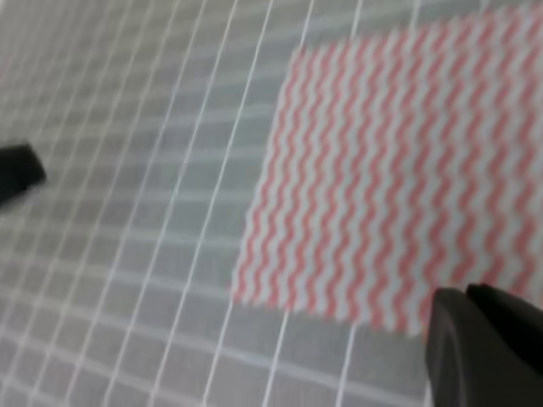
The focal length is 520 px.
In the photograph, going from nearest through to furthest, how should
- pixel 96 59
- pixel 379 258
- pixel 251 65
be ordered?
pixel 379 258, pixel 251 65, pixel 96 59

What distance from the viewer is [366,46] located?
0.374 metres

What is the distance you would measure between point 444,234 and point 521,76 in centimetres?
10.1

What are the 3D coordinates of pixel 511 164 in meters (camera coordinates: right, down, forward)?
(0.128, -0.021, 0.283)

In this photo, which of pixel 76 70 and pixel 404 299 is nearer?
pixel 404 299

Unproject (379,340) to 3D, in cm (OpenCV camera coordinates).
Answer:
(5.9, 7.5, 28.4)

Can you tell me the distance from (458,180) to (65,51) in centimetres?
55.2

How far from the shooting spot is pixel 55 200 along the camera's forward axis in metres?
0.540

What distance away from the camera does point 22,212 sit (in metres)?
0.571

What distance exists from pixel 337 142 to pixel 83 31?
0.448 m

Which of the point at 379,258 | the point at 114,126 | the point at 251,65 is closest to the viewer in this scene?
the point at 379,258

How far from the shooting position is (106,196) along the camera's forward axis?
48.9cm

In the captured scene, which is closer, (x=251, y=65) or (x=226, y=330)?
(x=226, y=330)

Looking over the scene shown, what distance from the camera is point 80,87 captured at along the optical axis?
0.605 m

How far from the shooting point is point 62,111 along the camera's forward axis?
0.608 m

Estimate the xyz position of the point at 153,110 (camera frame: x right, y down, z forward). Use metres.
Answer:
(-0.114, -0.090, 0.503)

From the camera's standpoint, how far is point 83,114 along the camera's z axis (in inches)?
22.71

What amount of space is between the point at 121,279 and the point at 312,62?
0.234m

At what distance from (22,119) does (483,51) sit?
1.841 ft

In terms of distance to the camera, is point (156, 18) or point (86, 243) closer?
point (86, 243)

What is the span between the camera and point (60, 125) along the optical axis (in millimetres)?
598

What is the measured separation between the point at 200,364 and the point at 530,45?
0.931ft

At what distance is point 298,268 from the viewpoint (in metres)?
0.332
